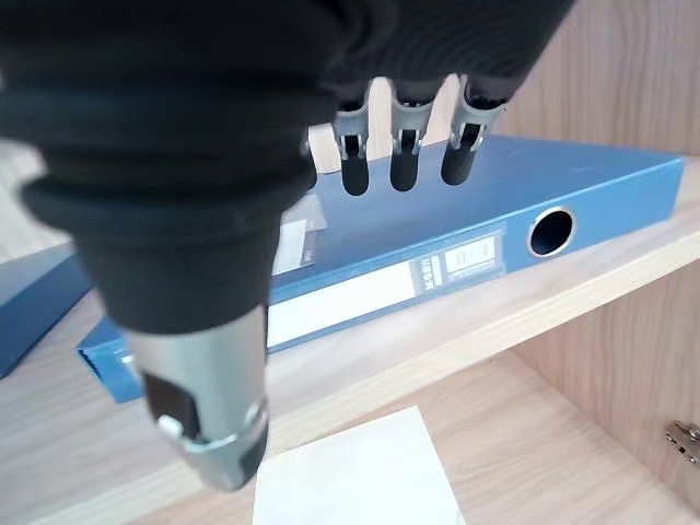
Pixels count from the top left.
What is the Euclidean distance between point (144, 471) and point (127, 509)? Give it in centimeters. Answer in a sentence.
It's about 1.7 cm.

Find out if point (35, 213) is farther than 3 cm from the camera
yes

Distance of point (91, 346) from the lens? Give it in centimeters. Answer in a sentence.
Its depth is about 15.5 cm.

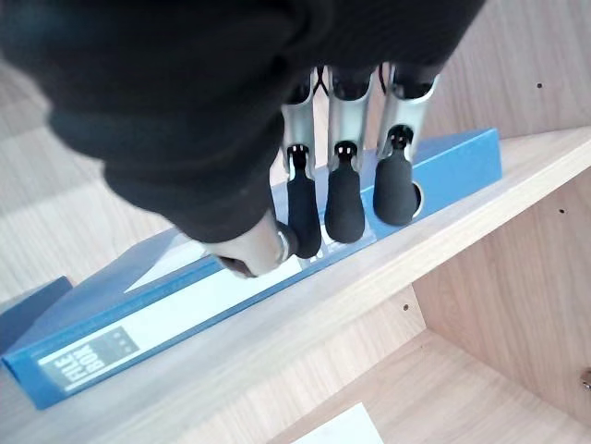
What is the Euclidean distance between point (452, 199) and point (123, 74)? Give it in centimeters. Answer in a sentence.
It's about 19.0 cm.

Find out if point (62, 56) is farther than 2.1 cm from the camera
yes

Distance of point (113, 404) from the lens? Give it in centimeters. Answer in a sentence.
Its depth is about 13.5 cm.

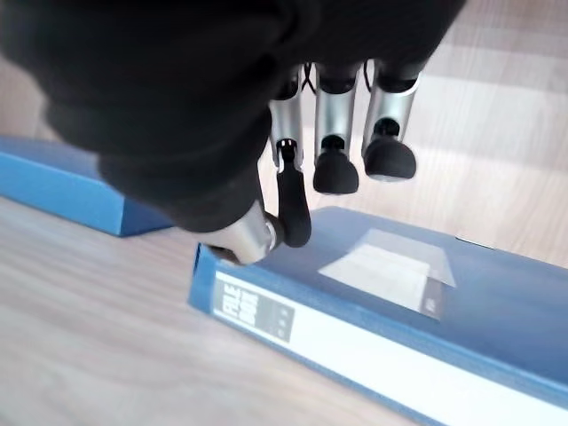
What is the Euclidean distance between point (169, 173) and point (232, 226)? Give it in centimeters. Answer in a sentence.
It's about 2.9 cm.

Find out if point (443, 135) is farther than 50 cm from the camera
no

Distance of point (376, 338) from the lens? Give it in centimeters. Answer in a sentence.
Its depth is about 12.8 cm.

